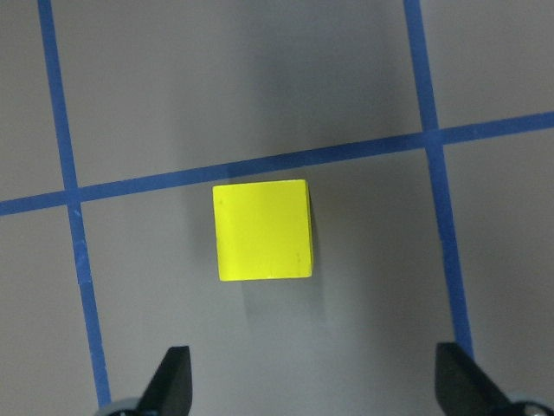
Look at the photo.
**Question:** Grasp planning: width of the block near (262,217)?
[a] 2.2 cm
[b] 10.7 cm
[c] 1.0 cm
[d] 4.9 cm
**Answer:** d

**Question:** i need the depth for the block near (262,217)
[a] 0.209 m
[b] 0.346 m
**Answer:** a

